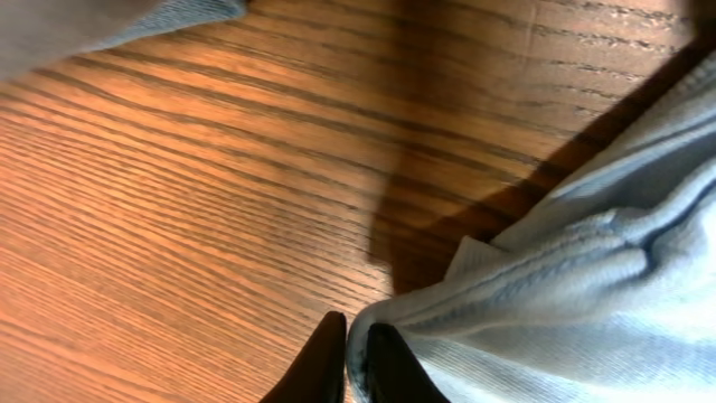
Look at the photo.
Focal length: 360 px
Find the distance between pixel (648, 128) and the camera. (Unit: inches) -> The camera is 2.8 in from pixel (648, 128).
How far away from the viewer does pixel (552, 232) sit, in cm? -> Maybe 8.4 cm.
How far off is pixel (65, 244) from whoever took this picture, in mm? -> Estimated at 154 mm.
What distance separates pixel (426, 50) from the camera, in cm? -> Estimated at 8.1 cm.
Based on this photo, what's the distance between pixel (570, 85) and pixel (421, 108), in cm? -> Around 3.2 cm.
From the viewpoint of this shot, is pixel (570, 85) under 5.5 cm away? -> no
